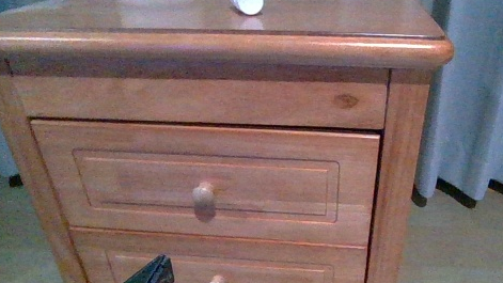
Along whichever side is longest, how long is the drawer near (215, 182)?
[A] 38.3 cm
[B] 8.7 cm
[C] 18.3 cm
A
